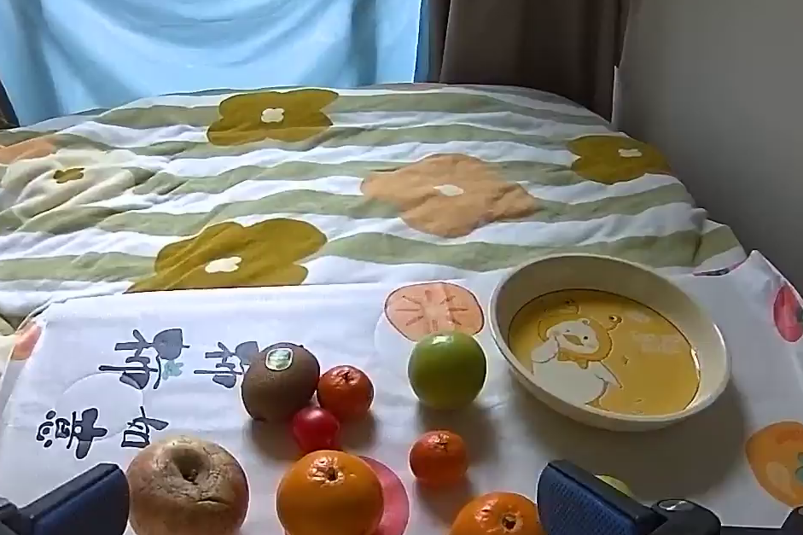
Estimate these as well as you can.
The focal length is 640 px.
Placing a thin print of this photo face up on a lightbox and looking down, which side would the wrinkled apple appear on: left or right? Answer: Left
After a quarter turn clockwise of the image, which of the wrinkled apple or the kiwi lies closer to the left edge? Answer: The wrinkled apple
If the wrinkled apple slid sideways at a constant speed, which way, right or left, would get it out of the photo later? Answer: Right
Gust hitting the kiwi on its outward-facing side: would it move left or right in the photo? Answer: Right
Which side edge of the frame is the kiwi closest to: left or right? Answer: Left
